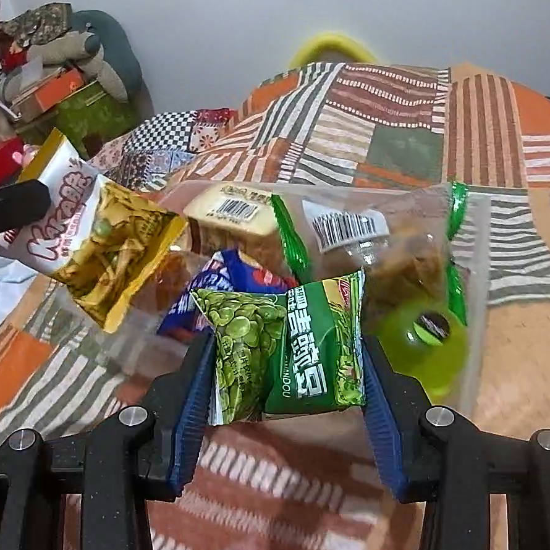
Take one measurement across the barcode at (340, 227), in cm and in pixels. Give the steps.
Real span: about 2.6 cm
Edges: (317, 235), (372, 218)
Apparent span = sqrt((372 - 317)^2 + (235 - 218)^2) = 58 px
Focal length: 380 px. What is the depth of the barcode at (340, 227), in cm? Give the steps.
Depth = focal length * real span / apparent span = 380 * 2.6 / 58 = 17.0 cm
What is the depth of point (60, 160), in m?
0.150
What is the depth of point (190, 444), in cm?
7.7
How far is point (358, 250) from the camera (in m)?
0.162
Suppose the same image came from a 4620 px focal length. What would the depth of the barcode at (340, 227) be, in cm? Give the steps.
Depth = focal length * real span / apparent span = 4620 * 2.6 / 58 = 207.1 cm
